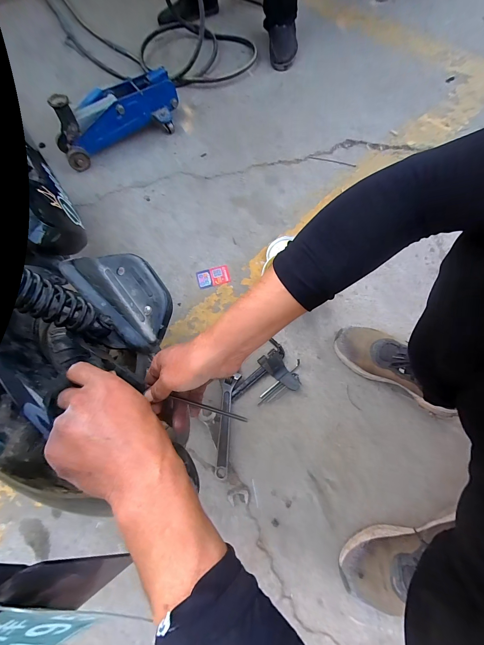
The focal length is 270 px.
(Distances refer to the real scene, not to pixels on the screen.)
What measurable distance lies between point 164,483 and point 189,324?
490 millimetres

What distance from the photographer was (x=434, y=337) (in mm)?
366

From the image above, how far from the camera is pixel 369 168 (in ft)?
2.73

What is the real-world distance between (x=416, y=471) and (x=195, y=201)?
847mm

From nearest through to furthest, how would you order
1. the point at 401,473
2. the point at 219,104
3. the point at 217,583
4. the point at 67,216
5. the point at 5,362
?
1. the point at 217,583
2. the point at 5,362
3. the point at 67,216
4. the point at 401,473
5. the point at 219,104

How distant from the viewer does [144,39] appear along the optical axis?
102.8 cm

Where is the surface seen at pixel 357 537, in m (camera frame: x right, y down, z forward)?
(0.207, 0.385, 0.492)

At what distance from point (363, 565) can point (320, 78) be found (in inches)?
53.91

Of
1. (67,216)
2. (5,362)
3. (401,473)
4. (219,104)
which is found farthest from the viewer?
(219,104)

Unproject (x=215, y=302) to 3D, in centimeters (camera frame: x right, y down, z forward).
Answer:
(-6.7, -5.2, 69.9)

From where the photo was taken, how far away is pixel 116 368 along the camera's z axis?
1.165 feet

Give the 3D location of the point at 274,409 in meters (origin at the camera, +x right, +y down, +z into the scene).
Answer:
(0.071, 0.189, 0.596)

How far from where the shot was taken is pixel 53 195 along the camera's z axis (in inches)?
18.41

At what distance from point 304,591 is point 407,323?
0.57 metres

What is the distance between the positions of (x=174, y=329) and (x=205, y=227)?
0.31 metres

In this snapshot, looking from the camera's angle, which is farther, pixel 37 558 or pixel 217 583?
pixel 37 558

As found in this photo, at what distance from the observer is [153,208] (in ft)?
2.65

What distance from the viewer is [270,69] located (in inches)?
38.34

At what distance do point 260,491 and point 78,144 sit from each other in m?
1.04

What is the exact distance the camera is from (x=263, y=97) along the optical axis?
93.1 cm

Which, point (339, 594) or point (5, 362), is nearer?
point (5, 362)

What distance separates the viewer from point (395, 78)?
0.97m

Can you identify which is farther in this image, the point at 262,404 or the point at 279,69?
the point at 279,69
